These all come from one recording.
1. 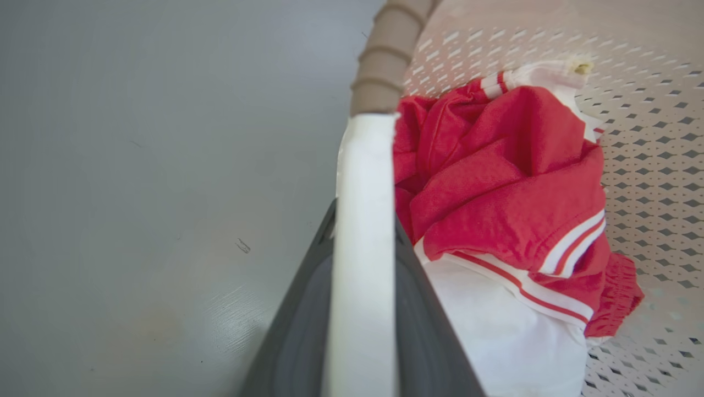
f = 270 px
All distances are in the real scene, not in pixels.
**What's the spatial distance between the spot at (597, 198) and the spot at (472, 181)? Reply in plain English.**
They're about 0.067m apart.

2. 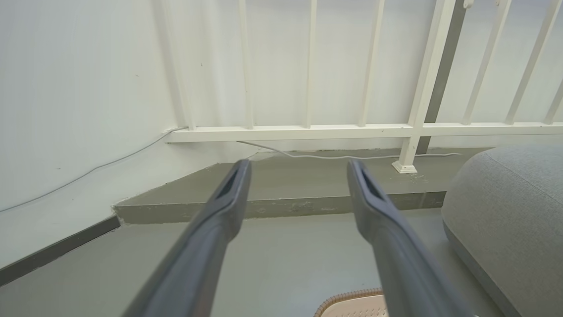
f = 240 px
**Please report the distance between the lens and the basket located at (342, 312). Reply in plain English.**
Close to 0.425m.

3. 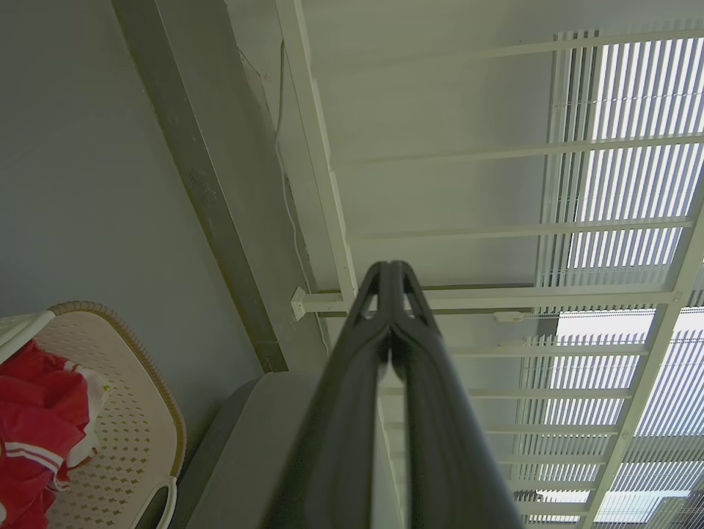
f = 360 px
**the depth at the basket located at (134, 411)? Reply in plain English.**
Approximately 0.486m.

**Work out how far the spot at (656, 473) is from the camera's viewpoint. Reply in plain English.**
That's 1.373m.

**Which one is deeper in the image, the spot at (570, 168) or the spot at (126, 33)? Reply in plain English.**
Looks like the spot at (570, 168).

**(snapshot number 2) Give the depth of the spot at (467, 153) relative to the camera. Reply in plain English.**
It's roughly 1.037m from the lens.

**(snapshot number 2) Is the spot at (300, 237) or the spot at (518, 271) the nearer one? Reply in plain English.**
It looks like the spot at (518, 271) is nearer.

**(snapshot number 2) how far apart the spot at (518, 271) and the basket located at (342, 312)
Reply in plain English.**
They're about 0.340m apart.

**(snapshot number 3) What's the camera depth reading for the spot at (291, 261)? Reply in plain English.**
Looks like 1.020m.

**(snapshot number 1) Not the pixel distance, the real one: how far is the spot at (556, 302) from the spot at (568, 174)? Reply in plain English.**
Best guess: 0.074m.

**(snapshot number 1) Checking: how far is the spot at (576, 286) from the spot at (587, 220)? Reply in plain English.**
0.045m or so.

